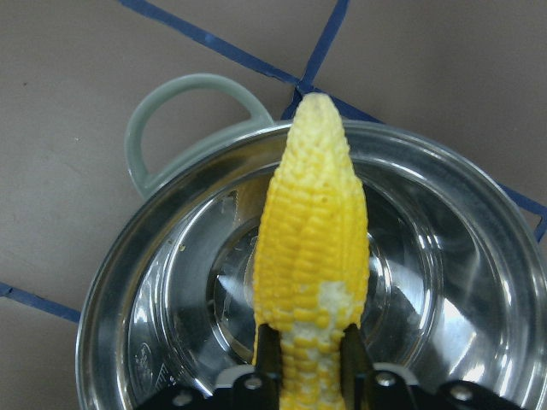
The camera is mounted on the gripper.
From the surface at (44, 309), how far is the surface at (498, 297)?
a. 0.322 metres
b. 0.593 metres
c. 1.094 metres
=> a
How far off is the surface at (326, 113) from the surface at (79, 377)?
a. 0.078 metres
b. 0.165 metres
=> b
Could you figure out which of the surface at (326, 113) and the surface at (104, 325) is farther away?
a. the surface at (104, 325)
b. the surface at (326, 113)
=> a
The surface at (254, 385) is how far from the surface at (104, 325)?
a. 0.228 metres
b. 0.483 metres
c. 1.022 metres
d. 0.108 metres
=> d
Need the farther of the surface at (79, 377) and the surface at (254, 385) from the camera.
a. the surface at (254, 385)
b. the surface at (79, 377)
=> b
Pick the nearer of the surface at (44, 309) and the surface at (498, 297).
a. the surface at (44, 309)
b. the surface at (498, 297)
=> b
